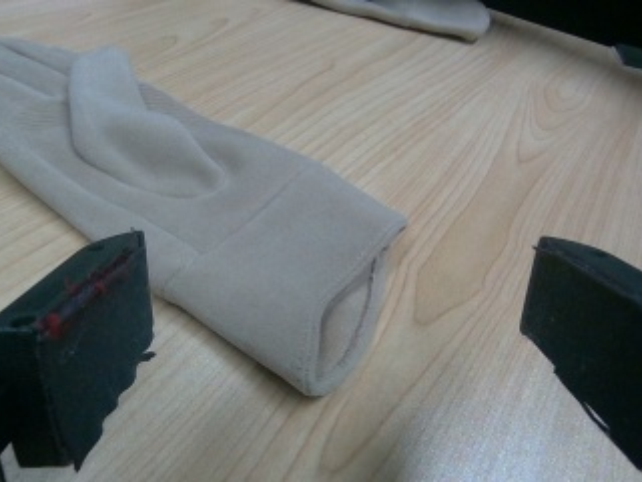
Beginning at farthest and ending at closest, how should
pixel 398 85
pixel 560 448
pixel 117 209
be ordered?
pixel 398 85 > pixel 117 209 > pixel 560 448

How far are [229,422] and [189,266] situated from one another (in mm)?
49

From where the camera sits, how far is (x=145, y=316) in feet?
0.287

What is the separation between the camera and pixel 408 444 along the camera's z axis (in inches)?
4.71

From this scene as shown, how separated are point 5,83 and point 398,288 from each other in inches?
7.97

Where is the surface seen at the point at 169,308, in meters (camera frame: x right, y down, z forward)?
(-0.047, 0.021, 0.133)

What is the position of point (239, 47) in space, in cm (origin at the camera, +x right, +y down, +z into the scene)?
(-5.4, -12.7, 28.2)

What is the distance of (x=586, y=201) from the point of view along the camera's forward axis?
216 millimetres

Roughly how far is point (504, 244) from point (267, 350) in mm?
113

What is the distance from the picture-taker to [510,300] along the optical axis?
0.163 meters

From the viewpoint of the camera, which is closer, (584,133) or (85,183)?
(85,183)

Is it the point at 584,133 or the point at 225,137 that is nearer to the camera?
the point at 225,137

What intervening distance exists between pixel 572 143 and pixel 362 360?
7.81 inches

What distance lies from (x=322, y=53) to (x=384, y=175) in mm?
132

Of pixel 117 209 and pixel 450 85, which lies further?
pixel 450 85

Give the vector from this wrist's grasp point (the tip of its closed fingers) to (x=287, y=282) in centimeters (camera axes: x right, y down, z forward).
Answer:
(-1.4, 0.5, 2.4)

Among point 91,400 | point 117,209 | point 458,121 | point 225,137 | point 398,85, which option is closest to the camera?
point 91,400

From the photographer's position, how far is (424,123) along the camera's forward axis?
0.246 m

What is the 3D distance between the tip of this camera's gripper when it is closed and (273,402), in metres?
0.042

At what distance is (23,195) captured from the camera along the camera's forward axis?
0.162 meters

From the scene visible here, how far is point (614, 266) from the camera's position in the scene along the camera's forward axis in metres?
0.080

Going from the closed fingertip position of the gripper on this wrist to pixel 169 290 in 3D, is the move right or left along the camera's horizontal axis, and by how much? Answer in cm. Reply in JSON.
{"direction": "left", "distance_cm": 5.0}

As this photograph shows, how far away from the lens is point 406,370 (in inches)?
5.34

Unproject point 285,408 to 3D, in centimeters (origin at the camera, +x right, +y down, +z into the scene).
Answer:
(-1.0, 4.7, 12.1)

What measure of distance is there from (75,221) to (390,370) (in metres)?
0.122

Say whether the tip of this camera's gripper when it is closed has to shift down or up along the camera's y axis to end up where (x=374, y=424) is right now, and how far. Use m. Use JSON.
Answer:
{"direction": "down", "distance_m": 0.044}

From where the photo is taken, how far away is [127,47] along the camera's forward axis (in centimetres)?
26.1
